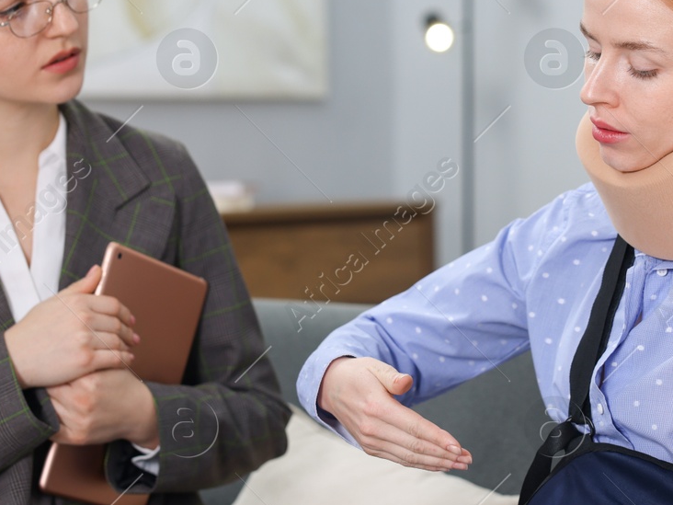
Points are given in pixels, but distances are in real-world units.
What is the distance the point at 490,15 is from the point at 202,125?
3.79 feet

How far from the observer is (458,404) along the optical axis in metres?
1.96

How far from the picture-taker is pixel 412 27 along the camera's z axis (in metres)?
5.01

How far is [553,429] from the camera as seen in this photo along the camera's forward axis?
132 centimetres

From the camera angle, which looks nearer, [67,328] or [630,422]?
[630,422]

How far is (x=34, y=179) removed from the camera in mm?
1663

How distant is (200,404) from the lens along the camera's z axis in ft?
5.17

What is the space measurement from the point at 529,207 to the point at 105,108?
1.55 m

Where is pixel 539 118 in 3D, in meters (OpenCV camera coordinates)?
(0.73, -0.48, 4.66)

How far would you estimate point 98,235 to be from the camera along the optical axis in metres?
1.63

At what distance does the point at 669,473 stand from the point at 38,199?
0.88 metres

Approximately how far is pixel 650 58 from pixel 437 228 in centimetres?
378

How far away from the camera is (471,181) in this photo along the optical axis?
4.70 m

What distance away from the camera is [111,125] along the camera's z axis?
1.74m

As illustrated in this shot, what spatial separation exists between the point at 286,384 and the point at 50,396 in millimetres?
707

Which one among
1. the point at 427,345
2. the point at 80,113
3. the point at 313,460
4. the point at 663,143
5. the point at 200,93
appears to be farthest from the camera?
the point at 200,93

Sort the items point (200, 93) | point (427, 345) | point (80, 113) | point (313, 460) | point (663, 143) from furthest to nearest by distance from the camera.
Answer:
point (200, 93)
point (313, 460)
point (80, 113)
point (427, 345)
point (663, 143)

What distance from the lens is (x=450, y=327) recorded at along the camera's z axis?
1.42 m

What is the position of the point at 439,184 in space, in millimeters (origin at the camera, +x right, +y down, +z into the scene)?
(391, -259, 4974)

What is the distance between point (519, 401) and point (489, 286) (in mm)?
488

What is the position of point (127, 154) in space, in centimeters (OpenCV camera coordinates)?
(-27, -13, 169)

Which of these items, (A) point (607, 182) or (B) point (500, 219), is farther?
(B) point (500, 219)

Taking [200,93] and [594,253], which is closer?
[594,253]
